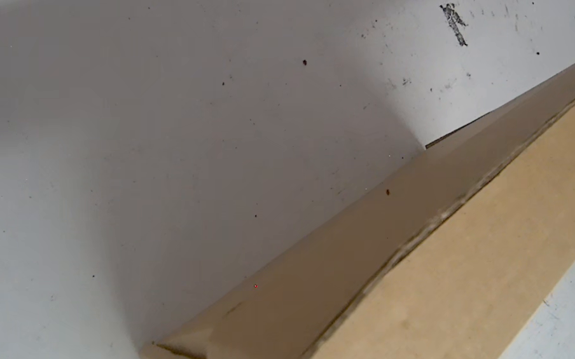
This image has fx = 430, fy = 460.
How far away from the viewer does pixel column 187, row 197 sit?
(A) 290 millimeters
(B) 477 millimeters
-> A
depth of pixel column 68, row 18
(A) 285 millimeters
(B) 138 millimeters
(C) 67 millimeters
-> A
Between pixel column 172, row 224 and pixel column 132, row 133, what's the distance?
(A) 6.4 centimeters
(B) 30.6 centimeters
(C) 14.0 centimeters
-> A
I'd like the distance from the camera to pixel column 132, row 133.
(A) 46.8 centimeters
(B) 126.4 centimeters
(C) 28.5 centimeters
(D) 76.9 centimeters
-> C
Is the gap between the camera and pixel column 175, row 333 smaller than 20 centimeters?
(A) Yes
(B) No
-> B
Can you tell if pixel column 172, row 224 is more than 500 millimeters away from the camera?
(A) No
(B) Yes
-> A
